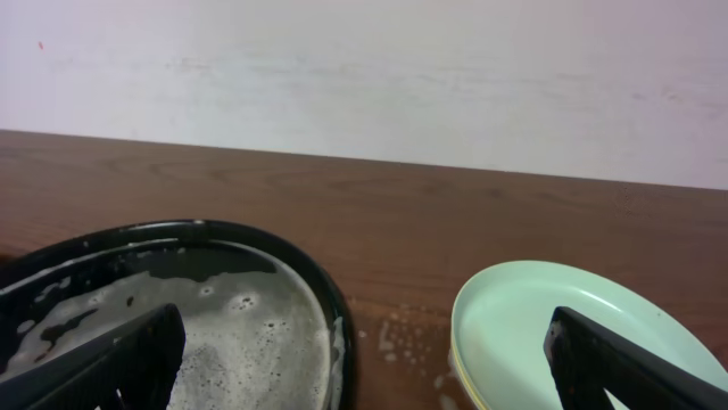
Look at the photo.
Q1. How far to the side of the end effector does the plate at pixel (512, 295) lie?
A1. Right by 13.6 cm.

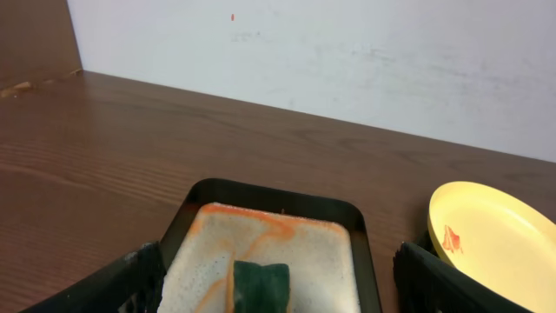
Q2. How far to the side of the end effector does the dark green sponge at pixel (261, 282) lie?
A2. Left by 1.4 cm.

